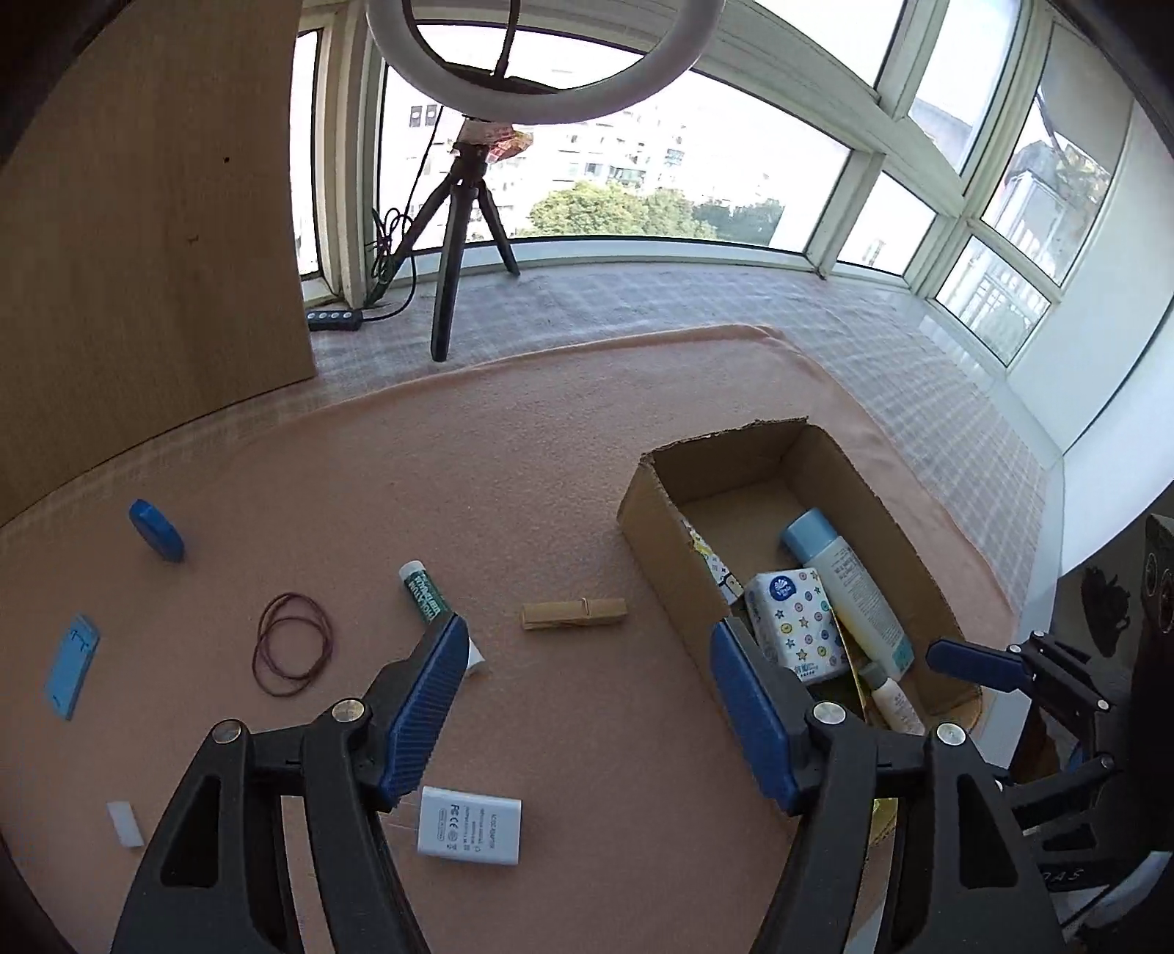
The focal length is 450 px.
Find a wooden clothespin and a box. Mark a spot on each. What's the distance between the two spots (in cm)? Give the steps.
Wooden clothespin: at (574, 613), depth ≈ 24.7 cm
Box: at (661, 536), depth ≈ 25.0 cm
Gap across the image ≈ 6.5 cm
Depth gap = 25.0 - 24.7 = 0.3 cm
Total distance = √(gap across the image² + depth gap²) = √(6.5² + 0.3²) = 6.5 cm
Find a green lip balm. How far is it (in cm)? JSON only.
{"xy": [423, 591], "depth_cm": 23.2}
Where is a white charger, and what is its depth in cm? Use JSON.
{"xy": [470, 826], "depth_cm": 15.9}
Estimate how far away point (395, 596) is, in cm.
24.0
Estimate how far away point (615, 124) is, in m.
0.433
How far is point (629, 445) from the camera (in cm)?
35.0
